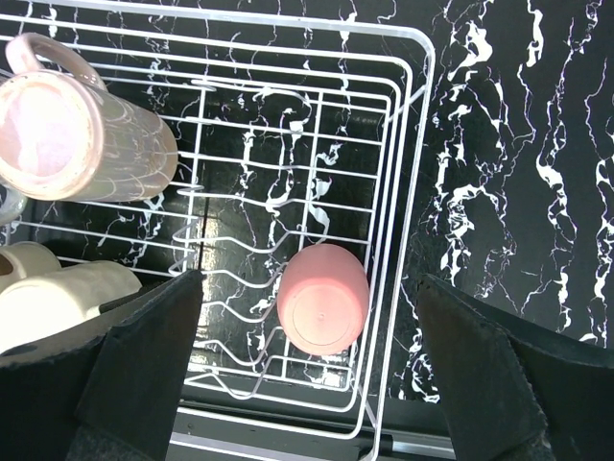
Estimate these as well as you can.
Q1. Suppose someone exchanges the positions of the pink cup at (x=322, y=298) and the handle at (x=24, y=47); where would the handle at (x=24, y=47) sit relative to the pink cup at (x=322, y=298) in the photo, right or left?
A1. right

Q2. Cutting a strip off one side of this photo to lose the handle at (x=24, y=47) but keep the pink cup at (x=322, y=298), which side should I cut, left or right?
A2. left

